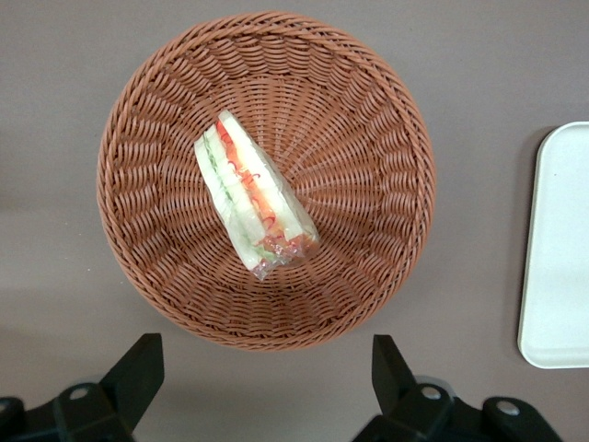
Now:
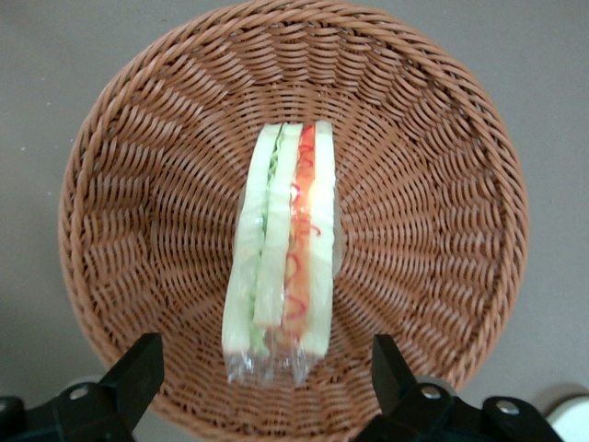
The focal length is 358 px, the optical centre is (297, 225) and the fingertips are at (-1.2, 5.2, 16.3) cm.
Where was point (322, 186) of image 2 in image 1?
[245, 150]
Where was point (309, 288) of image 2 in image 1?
[269, 205]
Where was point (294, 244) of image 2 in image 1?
[250, 192]
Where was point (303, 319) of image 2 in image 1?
[275, 223]
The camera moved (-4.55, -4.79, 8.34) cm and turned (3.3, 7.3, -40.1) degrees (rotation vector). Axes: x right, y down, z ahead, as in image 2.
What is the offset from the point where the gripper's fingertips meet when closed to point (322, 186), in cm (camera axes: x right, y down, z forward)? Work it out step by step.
In image 1: (245, 150)
Lens distortion: small
With the camera's turn undone = (245, 150) rotated by (-3.3, -7.3, 40.1) degrees = (257, 137)
Shift in x = 257 - 322 = -65 px
Pixels from centre = 257 - 297 = -40 px
Depth = (focal length * move right - pixels from centre * move ahead) / shift = (358 * (-4.55) - (-40) * 8.34) / (-65) = (-1628.9 - (-333.6)) / (-65) = -1295.3 / (-65) = 19.9 cm
Right of the camera = (x - centre x) * depth / focal length = (322 - 297) * 19.9 / 358 = 1.4 cm
Down from the camera = (y - centre y) * depth / focal length = (186 - 225) * 19.9 / 358 = -2.2 cm
From the fingertips = (right, down, depth) - fingertips = (1.4, -2.2, 19.9) - (-1.2, 5.2, 16.3) = (2.6, -7.4, 3.6) cm
Is that point where the fingertips would close? no
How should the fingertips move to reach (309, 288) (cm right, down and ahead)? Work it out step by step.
In image 1: (269, 205)
Lens distortion: small
With the camera's turn undone = (269, 205) rotated by (-3.3, -7.3, 40.1) degrees = (239, 195)
Shift in y = 195 - 288 = -93 px
Pixels from centre = 195 - 225 = -30 px
Depth = (focal length * move down - pixels from centre * move ahead) / shift = (358 * (-4.79) - (-30) * 8.34) / (-93) = (-1714.82 - (-250.2)) / (-93) = -1464.62 / (-93) = 15.7 cm
Right of the camera = (x - centre x) * depth / focal length = (309 - 297) * 15.7 / 358 = 0.5 cm
Down from the camera = (y - centre y) * depth / focal length = (288 - 225) * 15.7 / 358 = 2.8 cm
From the fingertips = (right, down, depth) - fingertips = (0.5, 2.8, 15.7) - (-1.2, 5.2, 16.3) = (1.7, -2.4, -0.6) cm
Is that point where the fingertips would close? no
